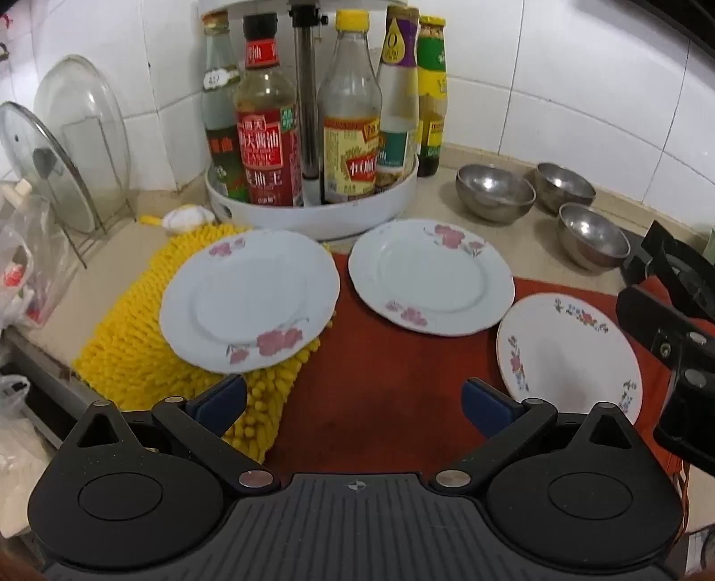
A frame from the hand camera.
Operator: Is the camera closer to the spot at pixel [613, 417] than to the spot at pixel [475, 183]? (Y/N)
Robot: Y
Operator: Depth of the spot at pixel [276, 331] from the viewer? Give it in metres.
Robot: 0.284 meters
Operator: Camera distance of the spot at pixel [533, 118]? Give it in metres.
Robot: 0.441 meters
